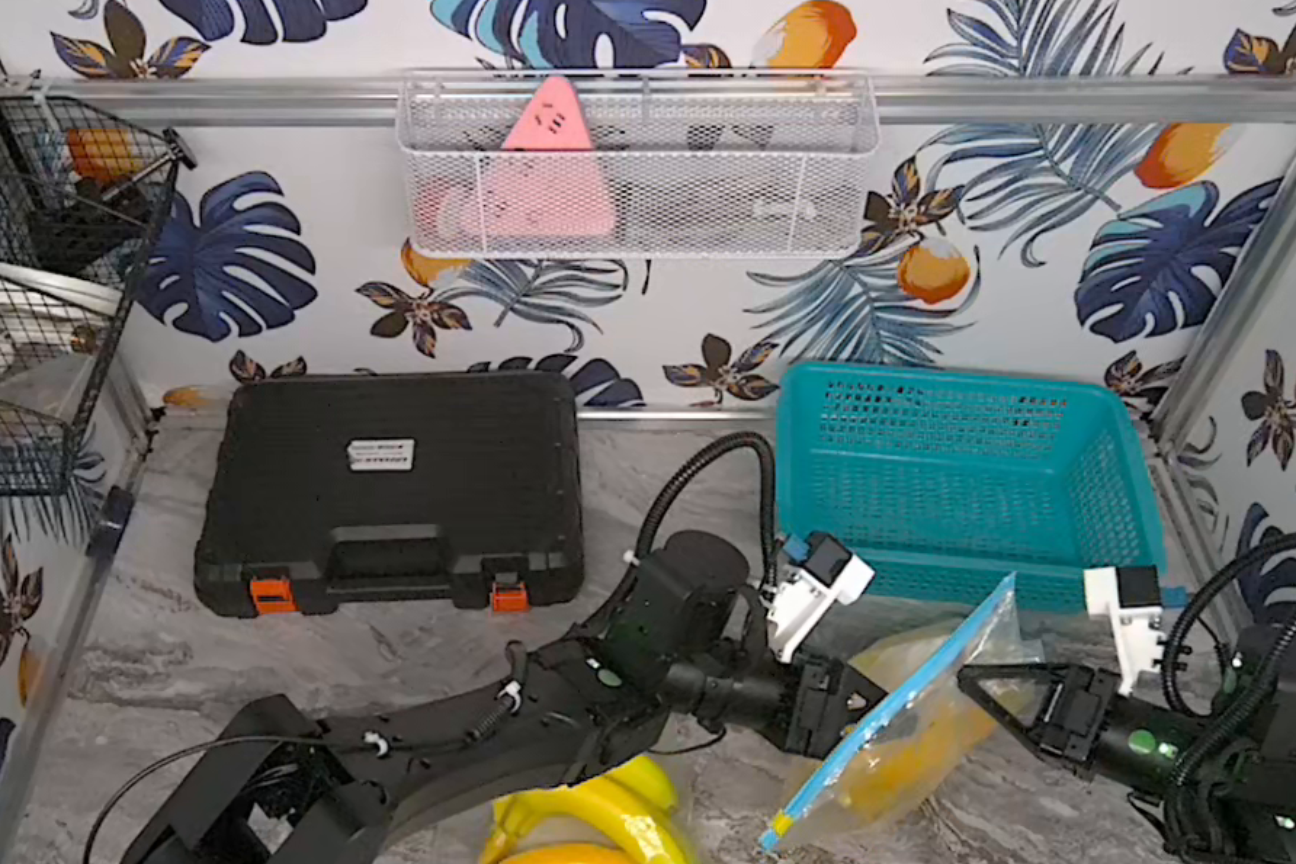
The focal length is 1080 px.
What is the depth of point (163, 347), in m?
1.215
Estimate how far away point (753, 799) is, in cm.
95.2
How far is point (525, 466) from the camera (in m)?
1.094
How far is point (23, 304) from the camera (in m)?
0.810
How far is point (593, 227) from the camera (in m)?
0.917
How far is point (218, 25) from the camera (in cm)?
91.7
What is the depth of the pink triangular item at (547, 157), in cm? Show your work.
Endpoints: (547, 79), (547, 235)
Physical size ≈ 12.8 cm
Size in pixels = 235 - 79 = 156 px
Distance = focal length * physical size / size in pixels = 1080 * 12.8 / 156 = 88.6 cm
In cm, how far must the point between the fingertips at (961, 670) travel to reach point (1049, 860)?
25.9
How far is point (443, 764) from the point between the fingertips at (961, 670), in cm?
40.7
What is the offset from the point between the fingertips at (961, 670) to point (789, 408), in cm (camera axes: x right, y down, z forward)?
-5.8, -23.0, 36.2
